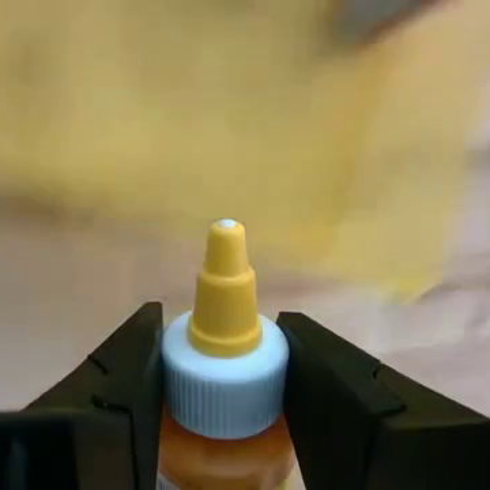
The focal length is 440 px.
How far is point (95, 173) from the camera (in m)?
0.21
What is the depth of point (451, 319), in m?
0.29
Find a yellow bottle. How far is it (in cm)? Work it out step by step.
Location: (225, 436)
Edges: (164, 354), (287, 354)
Span in pixels = 287 - 164 = 123 px
Physical span ~ 2.5 cm
Depth = focal length * physical span / span in pixels = 440 * 2.5 / 123 = 8.9 cm
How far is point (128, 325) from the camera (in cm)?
9.0
